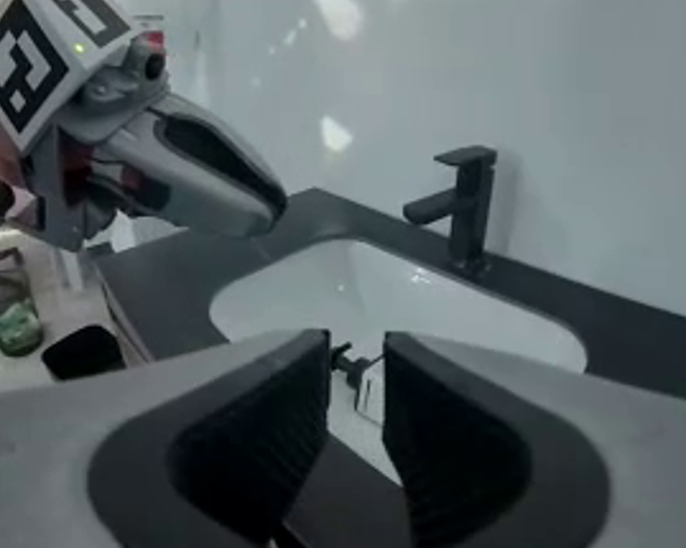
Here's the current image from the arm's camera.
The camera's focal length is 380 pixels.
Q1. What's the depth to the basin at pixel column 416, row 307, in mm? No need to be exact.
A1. Depth: 617 millimetres.

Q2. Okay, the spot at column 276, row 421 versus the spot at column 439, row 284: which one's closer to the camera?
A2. the spot at column 276, row 421

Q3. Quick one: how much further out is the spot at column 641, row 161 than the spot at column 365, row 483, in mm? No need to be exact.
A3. By about 88 millimetres.

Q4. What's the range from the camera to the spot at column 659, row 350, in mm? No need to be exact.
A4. It's 413 millimetres away.

